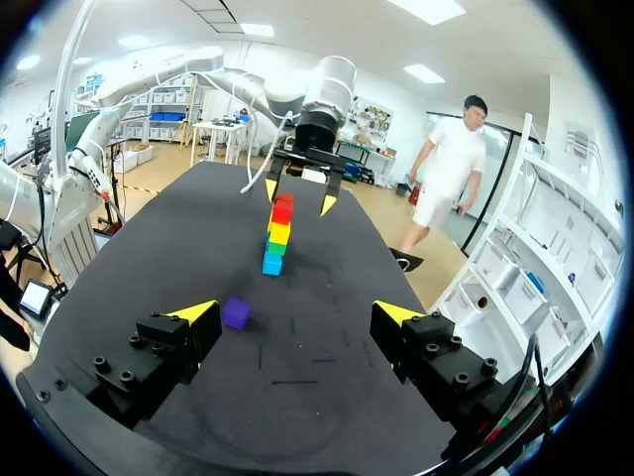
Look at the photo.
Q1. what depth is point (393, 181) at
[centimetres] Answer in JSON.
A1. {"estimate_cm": 484.5}

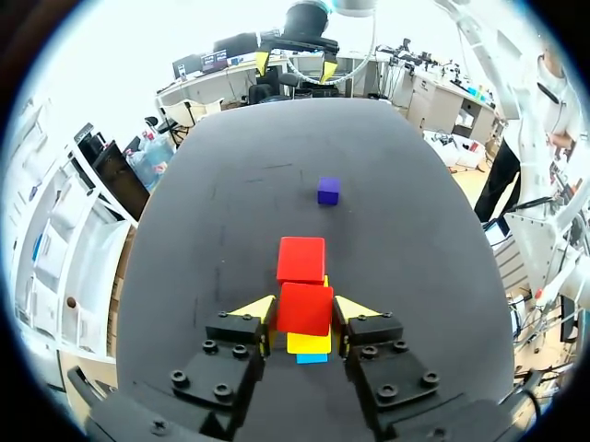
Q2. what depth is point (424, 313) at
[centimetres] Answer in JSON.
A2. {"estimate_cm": 19.9}

